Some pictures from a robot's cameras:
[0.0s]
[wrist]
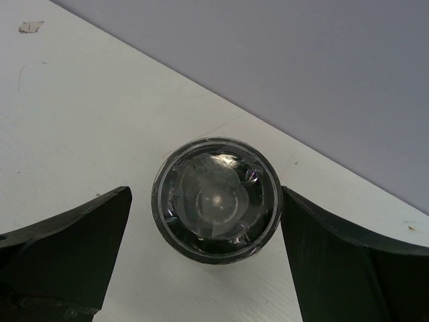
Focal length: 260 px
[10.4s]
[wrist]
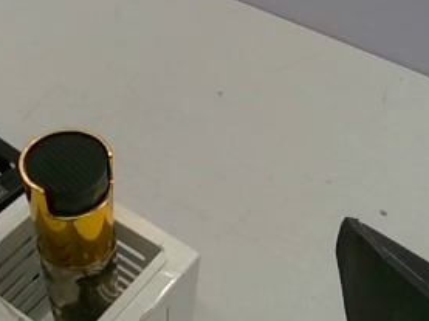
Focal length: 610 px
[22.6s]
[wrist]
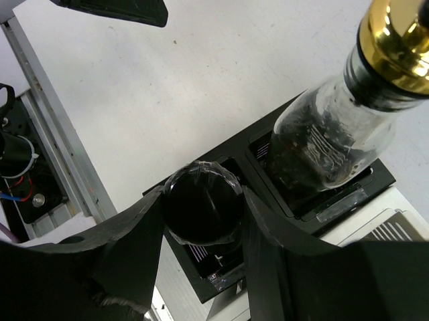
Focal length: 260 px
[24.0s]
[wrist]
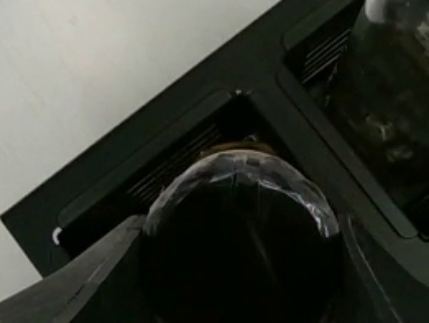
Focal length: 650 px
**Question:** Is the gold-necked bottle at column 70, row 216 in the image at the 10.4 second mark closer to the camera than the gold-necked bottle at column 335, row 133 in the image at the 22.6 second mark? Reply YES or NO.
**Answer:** NO

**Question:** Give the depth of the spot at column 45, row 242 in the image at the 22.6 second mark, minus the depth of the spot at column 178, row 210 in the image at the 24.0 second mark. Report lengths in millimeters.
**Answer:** 243

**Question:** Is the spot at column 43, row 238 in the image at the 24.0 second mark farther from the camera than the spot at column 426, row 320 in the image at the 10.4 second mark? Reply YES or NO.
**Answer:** YES

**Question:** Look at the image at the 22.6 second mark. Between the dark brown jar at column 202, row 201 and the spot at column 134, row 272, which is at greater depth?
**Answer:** dark brown jar at column 202, row 201

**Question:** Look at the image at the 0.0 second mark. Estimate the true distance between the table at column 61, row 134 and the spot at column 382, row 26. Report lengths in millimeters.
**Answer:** 303

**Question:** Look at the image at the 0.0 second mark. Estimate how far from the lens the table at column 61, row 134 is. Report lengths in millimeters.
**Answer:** 286

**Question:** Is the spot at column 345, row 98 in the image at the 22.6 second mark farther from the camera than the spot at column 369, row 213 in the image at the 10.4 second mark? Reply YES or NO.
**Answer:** NO

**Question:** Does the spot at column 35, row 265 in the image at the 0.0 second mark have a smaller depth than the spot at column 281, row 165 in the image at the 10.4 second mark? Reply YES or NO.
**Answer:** YES

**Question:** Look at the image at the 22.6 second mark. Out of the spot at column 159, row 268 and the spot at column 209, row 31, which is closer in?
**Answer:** spot at column 159, row 268

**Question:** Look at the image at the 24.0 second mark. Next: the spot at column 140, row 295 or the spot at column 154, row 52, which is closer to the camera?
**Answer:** spot at column 140, row 295

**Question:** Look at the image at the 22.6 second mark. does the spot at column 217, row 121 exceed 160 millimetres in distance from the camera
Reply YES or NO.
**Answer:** YES

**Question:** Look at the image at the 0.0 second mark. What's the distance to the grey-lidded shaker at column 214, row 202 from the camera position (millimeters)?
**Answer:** 123

